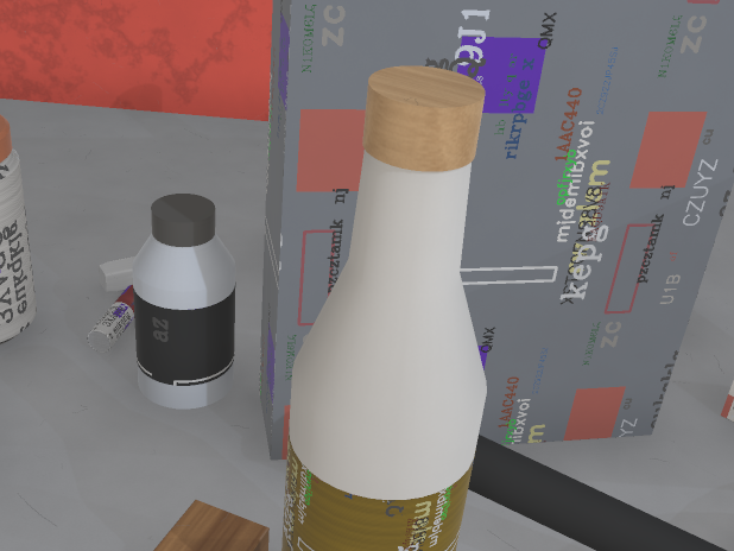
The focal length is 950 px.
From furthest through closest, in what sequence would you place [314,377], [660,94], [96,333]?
1. [96,333]
2. [660,94]
3. [314,377]

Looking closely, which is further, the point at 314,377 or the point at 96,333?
the point at 96,333

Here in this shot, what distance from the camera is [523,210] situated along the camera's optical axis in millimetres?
408

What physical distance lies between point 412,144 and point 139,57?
620 millimetres

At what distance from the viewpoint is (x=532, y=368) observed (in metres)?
0.456

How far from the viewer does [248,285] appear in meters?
0.588

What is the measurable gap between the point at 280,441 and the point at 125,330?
13.7cm

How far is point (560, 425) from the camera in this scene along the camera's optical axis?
0.480 metres

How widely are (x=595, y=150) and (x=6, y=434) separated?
0.303m

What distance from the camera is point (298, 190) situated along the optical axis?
1.252 ft

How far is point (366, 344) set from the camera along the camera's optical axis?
0.863 ft

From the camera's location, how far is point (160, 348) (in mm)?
464

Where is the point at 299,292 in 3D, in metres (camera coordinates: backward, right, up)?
(-0.407, -0.029, -0.007)

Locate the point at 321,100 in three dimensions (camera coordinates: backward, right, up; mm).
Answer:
(-363, -17, 67)

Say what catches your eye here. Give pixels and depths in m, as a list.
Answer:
- bottle (184, 305): 0.450 m
- battery (113, 322): 0.518 m

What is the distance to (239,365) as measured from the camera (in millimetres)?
518

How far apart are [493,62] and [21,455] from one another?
0.278 meters
